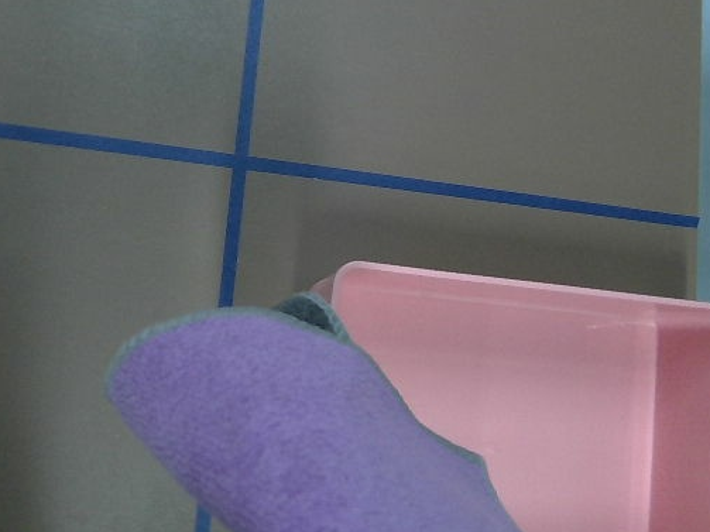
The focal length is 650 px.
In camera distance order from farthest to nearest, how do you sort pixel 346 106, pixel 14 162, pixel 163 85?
pixel 346 106
pixel 163 85
pixel 14 162

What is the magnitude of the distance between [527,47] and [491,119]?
0.235 ft

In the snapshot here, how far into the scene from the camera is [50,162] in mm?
426

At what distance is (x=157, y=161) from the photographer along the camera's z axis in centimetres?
44.7

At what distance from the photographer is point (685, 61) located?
23.11 inches

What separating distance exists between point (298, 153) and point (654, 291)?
0.325 m

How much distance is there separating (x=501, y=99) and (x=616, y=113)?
4.27 inches

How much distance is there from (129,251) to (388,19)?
26.5 centimetres

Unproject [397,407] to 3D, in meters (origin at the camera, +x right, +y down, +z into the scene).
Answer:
(0.015, 0.051, 0.238)

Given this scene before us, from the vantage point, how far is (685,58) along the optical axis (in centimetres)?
58.7

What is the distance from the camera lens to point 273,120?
473 millimetres

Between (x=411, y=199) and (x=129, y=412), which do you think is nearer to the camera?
(x=129, y=412)

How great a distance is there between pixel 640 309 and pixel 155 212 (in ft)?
1.209

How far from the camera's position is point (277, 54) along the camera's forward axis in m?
0.476

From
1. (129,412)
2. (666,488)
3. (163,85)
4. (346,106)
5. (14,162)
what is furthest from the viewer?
(666,488)

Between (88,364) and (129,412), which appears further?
(88,364)

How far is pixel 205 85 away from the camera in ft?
1.507

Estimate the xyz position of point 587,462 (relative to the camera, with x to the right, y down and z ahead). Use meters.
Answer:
(0.186, 0.157, 0.537)

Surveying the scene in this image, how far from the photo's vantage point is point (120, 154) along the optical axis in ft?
1.444

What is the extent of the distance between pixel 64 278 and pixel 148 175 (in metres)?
0.089

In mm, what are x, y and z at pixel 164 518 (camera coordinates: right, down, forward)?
(-128, 170, 440)

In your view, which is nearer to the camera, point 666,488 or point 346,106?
point 346,106

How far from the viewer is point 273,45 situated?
47.6 cm
